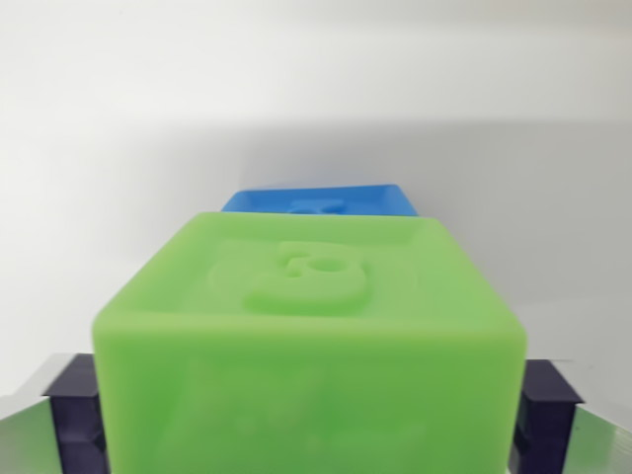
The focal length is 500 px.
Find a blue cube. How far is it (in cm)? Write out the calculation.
Pixel: (385, 199)
Endpoints: (231, 197), (408, 200)
Apparent size = sqrt((408 - 231)**2 + (200 - 197)**2) = 177 px
Physical size ~ 5.6 cm
Depth = focal length * physical size / apparent size = 500 * 5.6 / 177 = 15.8 cm
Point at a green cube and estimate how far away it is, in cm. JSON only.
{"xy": [279, 343], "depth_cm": 6.6}
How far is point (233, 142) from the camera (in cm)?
16.2
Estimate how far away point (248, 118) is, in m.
0.160
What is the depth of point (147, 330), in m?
0.066
